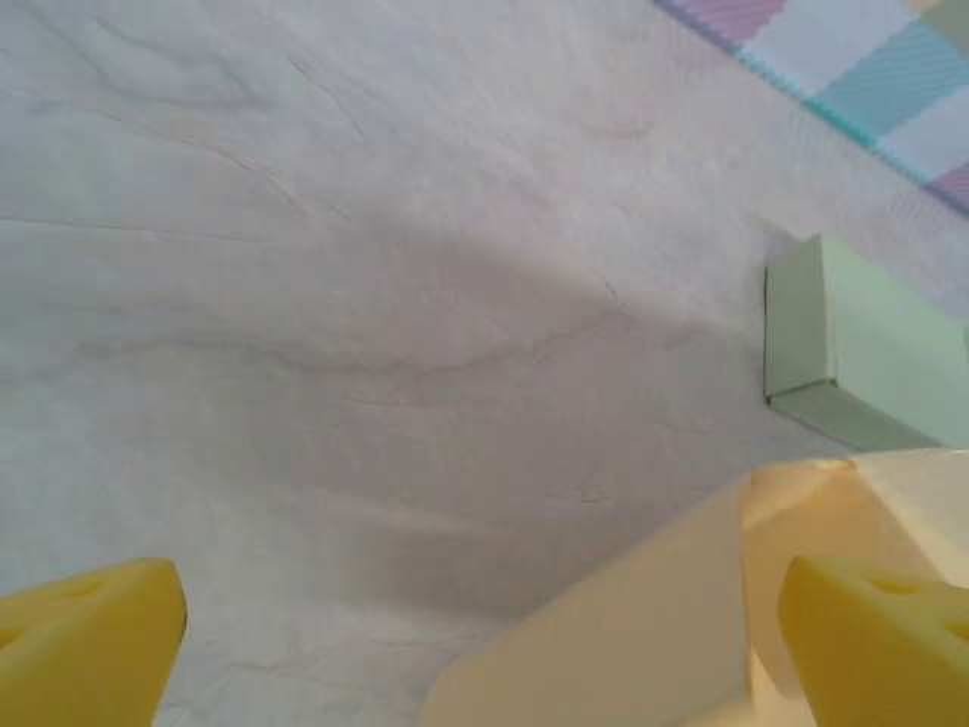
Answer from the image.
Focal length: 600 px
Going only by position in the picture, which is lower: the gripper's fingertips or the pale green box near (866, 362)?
the gripper's fingertips
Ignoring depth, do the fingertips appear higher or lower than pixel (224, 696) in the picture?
higher
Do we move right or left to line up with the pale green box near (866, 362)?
right
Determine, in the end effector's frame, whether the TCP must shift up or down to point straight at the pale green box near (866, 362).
down
